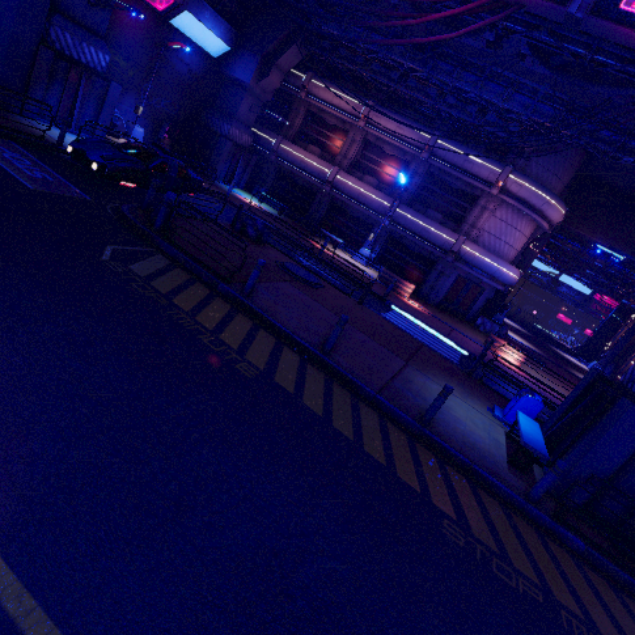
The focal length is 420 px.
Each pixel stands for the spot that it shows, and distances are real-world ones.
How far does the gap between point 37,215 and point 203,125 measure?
22.4m

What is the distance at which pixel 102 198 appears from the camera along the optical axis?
13127 millimetres

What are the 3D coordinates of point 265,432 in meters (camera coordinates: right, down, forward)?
(-0.85, 1.85, 6.65)

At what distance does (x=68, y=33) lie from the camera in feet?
56.2

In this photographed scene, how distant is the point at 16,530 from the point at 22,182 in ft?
34.3

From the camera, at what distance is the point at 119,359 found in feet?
20.9

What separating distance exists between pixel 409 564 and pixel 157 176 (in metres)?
15.0

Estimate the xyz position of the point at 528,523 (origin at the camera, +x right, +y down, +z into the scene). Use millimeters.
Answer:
(4219, 4138, 8556)

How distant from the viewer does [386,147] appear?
2898cm

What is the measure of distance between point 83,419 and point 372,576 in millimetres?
4054

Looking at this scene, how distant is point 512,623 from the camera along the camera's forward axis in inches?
226

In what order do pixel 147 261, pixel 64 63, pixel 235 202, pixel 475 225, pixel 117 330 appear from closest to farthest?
pixel 117 330
pixel 147 261
pixel 64 63
pixel 235 202
pixel 475 225

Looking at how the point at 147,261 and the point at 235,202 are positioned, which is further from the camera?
the point at 235,202

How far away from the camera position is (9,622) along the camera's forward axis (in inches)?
117

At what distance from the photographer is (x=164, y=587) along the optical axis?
12.4 ft

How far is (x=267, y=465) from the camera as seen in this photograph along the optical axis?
5.99 meters

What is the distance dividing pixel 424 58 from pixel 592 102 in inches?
331

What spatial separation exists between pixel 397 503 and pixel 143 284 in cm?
677

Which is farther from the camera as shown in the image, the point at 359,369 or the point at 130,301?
the point at 359,369

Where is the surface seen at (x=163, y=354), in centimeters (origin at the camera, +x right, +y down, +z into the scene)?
(-268, 64, 712)

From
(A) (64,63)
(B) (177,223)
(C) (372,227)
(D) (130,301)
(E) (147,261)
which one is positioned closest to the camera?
(D) (130,301)

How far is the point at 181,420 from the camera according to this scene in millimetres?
5868

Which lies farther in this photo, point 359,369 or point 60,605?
point 359,369
